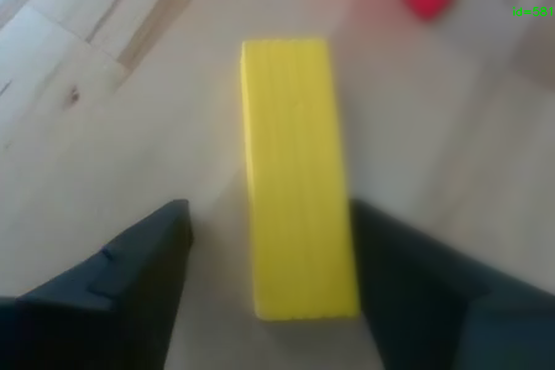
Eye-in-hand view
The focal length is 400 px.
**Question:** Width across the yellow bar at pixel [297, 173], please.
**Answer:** 2.2 centimeters

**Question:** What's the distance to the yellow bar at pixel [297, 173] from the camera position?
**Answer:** 9.2 centimeters

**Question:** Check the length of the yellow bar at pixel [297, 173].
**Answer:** 6.6 centimeters

